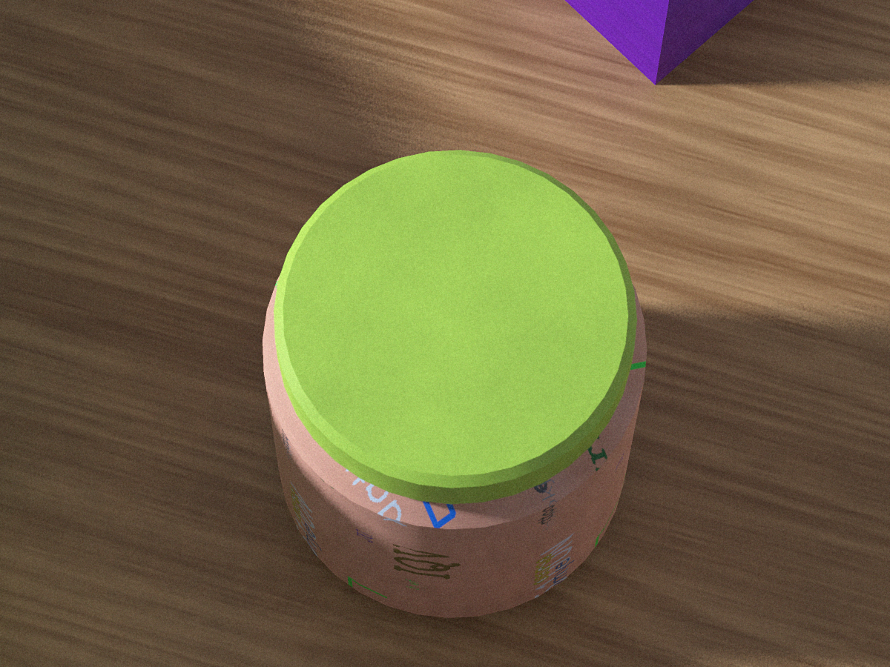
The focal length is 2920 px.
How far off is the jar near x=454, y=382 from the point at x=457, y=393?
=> about 3 mm
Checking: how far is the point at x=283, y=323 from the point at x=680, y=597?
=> about 136 mm
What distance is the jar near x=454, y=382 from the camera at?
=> about 610 mm
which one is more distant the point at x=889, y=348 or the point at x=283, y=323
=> the point at x=889, y=348
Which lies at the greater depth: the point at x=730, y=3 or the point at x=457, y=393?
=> the point at x=730, y=3
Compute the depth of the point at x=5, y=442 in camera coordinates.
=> about 706 mm
